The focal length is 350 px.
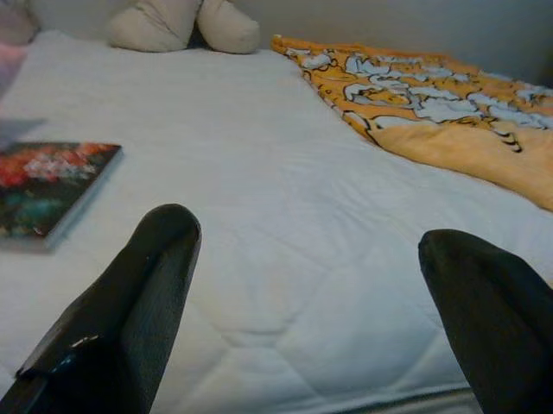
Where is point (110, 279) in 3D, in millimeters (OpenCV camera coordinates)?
(-32, 13, 66)

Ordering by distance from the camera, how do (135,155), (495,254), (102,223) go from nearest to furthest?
(495,254), (102,223), (135,155)

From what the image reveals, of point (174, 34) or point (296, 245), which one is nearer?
point (296, 245)

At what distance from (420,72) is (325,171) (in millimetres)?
792

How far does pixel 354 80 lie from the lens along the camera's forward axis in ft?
2.950

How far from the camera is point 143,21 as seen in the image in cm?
98.6

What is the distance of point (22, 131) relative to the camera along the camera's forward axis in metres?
0.484

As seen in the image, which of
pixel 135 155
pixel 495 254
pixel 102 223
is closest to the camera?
pixel 495 254

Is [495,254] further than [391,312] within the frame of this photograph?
No

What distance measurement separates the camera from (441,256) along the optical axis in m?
0.092

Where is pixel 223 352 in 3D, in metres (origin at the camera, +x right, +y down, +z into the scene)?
(-0.043, 0.110, 0.268)

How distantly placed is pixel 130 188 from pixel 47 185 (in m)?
0.080

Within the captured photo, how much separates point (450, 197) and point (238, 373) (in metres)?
0.340

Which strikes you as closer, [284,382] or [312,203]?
[284,382]

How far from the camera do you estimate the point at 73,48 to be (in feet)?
3.079

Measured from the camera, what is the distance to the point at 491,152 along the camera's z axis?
0.511m

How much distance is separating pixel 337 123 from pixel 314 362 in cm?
46.3

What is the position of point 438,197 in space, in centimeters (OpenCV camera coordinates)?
(20.3, -1.4, 44.9)

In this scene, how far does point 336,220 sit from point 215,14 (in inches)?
35.83

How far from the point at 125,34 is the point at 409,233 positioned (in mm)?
978

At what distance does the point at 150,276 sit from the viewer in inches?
2.65

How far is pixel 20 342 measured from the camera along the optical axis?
9.73 inches

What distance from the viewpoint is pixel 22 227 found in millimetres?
308
